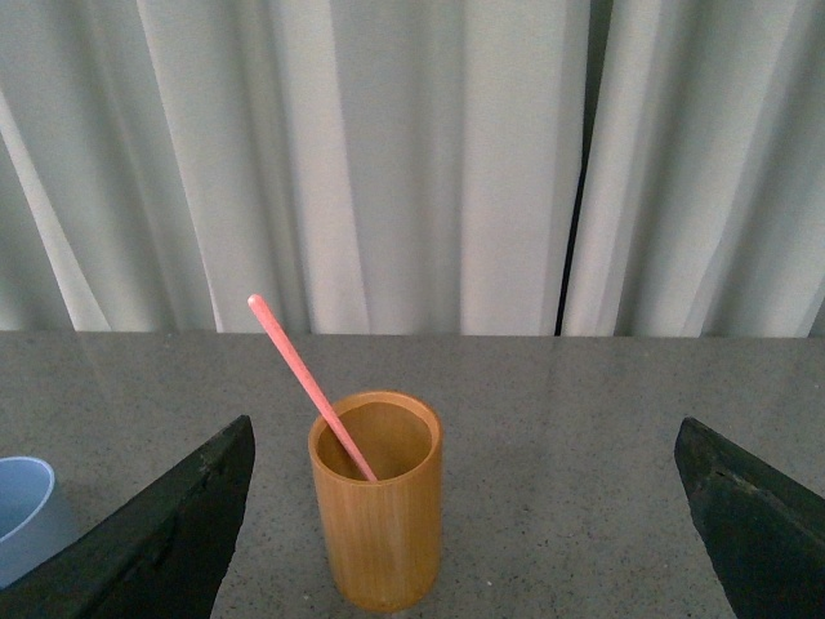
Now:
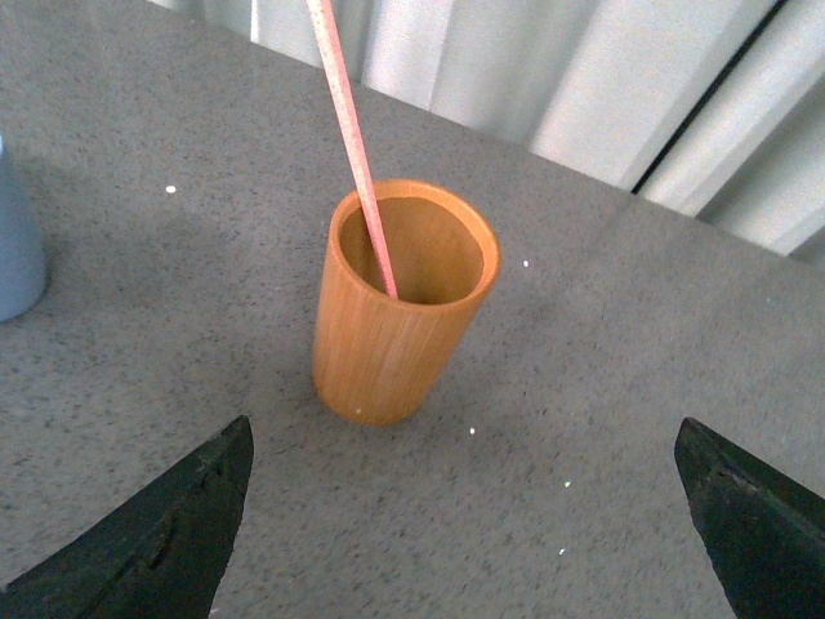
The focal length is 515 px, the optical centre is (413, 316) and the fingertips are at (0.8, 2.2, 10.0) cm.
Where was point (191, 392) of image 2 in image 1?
out of view
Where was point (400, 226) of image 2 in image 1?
[363, 429]
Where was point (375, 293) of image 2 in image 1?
[355, 482]
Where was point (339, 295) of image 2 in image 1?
[330, 496]
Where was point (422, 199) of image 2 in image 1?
[371, 403]
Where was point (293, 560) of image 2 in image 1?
out of view
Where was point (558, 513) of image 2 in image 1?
out of view
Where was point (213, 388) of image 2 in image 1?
out of view
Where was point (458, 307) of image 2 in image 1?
[420, 469]
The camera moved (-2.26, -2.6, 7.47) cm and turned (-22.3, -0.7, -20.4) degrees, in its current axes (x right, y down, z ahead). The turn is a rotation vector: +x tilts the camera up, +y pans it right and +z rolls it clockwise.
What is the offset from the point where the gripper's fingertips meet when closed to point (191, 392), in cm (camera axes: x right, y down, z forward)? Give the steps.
Same point in image 1: out of view, so can't triangulate
Estimated depth ≈ 30.0 cm
Right of the camera = (x − centre x) × depth ÷ focal length = (191 − 413) × 30.0 ÷ 515 = -12.9 cm
Down from the camera = (y − centre y) × depth ÷ focal length = (392 − 316) × 30.0 ÷ 515 = 4.4 cm
Offset = (right, down, depth) − fingertips = (-12.9, 4.4, 30.0) − (0.8, 2.2, 10.0) = (-13.7, 2.2, 20.0) cm
If I closed now, would that point be between the fingertips? no
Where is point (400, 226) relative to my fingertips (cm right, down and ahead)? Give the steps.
Same point in image 1: (363, 429)
Lens distortion: small
Corrected for the turn = (363, 429) rotated by (22.3, 0.7, 20.4) degrees = (369, 207)
Parallax in x = 369 − 400 = -31 px
Pixels from centre = 369 − 413 = -44 px
Depth = (focal length × move right − pixels from centre × move ahead) ÷ parallax = (515 × (-2.26) − (-44) × 7.47) ÷ (-31) = (-1163.9 − (-328.68)) ÷ (-31) = -835.22 ÷ (-31) = 26.9 cm
Right of the camera = (x − centre x) × depth ÷ focal length = (400 − 413) × 26.9 ÷ 515 = -0.7 cm
Down from the camera = (y − centre y) × depth ÷ focal length = (226 − 316) × 26.9 ÷ 515 = -4.7 cm
Offset = (right, down, depth) − fingertips = (-0.7, -4.7, 26.9) − (0.8, 2.2, 10.0) = (-1.5, -6.9, 16.9) cm
If I closed now, would that point be between the fingertips? no
